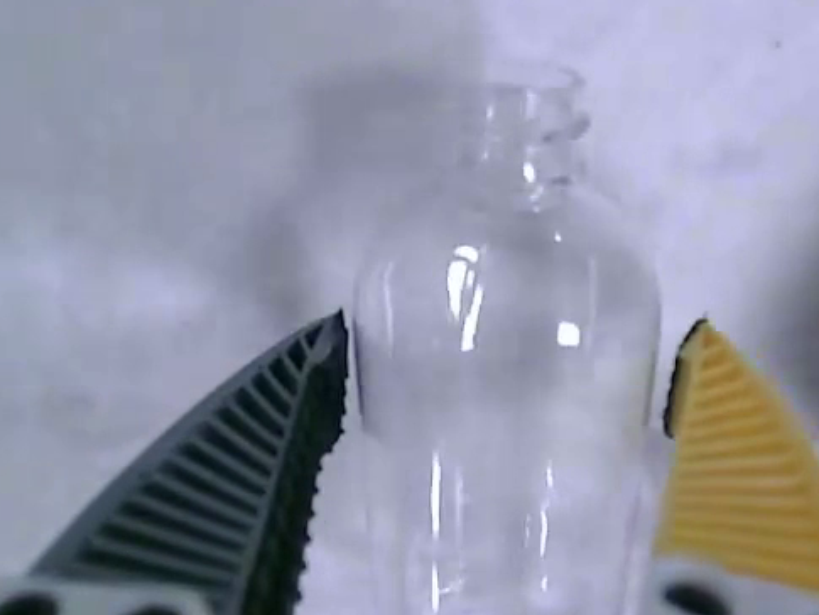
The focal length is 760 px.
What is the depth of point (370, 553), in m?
0.144
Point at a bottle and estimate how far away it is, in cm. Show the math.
Location: (509, 306)
Endpoints: (357, 345), (656, 345)
Apparent size = 656 - 357 = 299 px
Physical size ≈ 4.9 cm
Depth = focal length · physical size / apparent size = 760 · 4.9 / 299 = 12.5 cm
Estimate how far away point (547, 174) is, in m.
0.118
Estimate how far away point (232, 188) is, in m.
0.121
